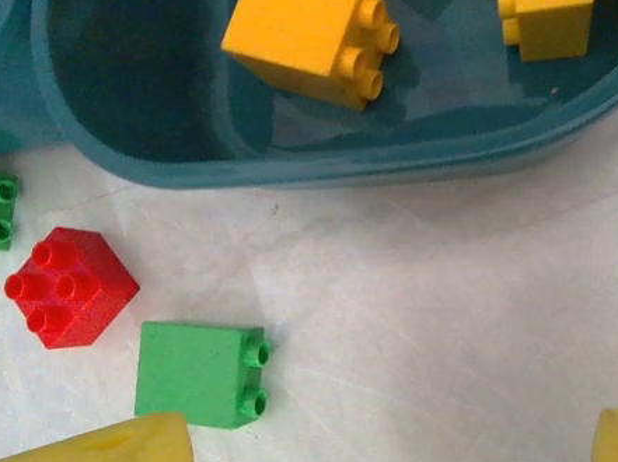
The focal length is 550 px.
If the frame were rotated by two half-turns, where would the green brick located at [202, 374] sit relative to the red brick located at [70, 286], left or right?
(A) left
(B) right
Answer: B
Suppose the picture is reflected across a vertical line. Would the red brick located at [70, 286] then sit to the right or left of the green brick located at [202, 374]?
(A) left
(B) right
Answer: B
